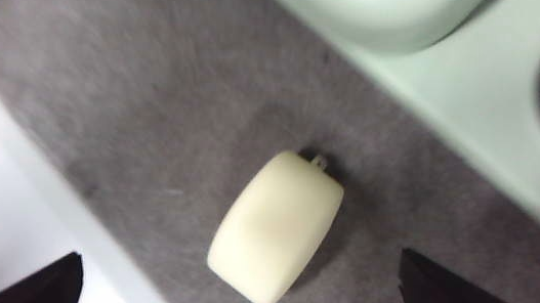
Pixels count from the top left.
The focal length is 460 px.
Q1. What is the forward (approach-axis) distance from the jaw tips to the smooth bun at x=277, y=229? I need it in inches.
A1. 1.9 inches.

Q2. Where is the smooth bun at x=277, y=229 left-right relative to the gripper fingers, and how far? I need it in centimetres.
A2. Right 1.3 centimetres.

